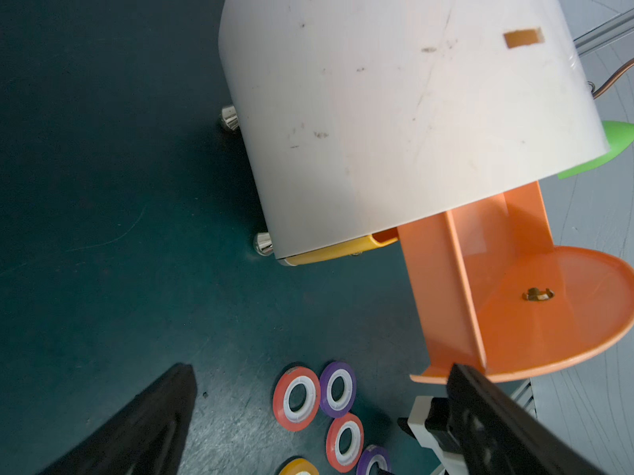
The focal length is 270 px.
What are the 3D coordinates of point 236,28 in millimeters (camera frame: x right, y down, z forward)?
(-51, -124, 166)

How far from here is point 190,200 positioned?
0.797 feet

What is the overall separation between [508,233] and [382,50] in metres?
0.202

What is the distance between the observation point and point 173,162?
9.41 inches

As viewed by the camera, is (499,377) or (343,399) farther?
(343,399)

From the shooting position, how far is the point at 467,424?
89 millimetres

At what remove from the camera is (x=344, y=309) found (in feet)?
1.097

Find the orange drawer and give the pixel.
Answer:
(522,321)

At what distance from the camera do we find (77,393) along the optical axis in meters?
0.182

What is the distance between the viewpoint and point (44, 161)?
7.39 inches

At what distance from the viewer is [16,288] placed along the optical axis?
172mm

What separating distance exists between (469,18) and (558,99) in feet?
0.172

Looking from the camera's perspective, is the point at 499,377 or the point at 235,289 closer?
the point at 499,377

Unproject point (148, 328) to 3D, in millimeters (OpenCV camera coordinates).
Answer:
(-130, 66, 211)

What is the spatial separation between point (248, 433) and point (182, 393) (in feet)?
0.636

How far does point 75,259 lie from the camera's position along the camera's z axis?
0.625 feet

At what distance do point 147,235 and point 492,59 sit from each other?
0.248 meters

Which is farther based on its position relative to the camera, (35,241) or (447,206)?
(35,241)
